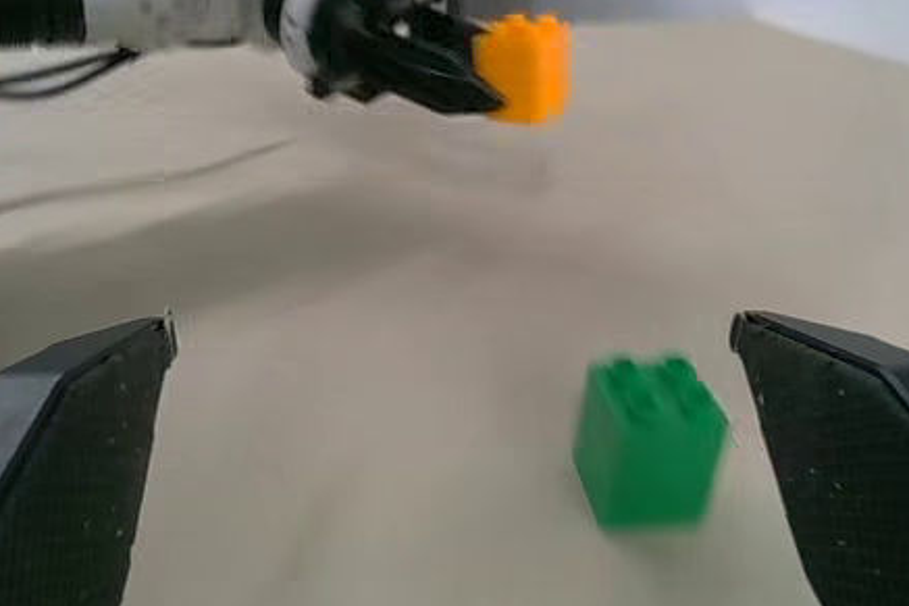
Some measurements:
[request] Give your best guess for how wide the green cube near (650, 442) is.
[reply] Roughly 4.4 centimetres.
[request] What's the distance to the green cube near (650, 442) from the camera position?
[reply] Estimated at 21.7 centimetres.
